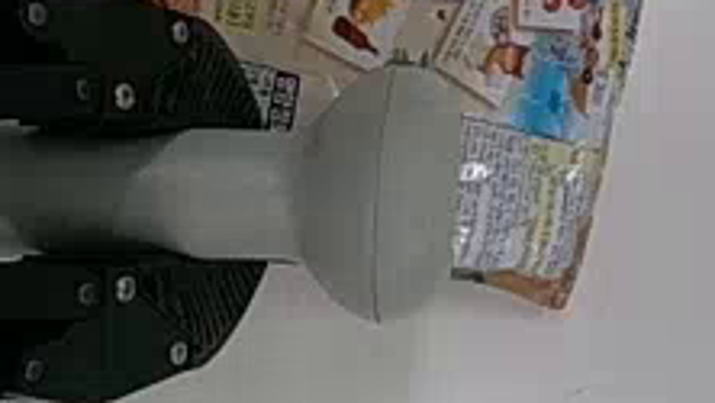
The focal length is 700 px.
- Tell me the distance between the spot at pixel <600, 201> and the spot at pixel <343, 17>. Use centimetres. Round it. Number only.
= 18
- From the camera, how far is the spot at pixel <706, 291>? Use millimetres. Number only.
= 377
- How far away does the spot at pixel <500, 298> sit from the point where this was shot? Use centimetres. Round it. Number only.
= 33
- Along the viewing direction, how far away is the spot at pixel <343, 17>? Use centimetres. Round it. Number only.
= 24
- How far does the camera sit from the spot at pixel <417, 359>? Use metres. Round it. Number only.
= 0.31
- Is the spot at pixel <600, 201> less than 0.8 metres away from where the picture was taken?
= Yes.
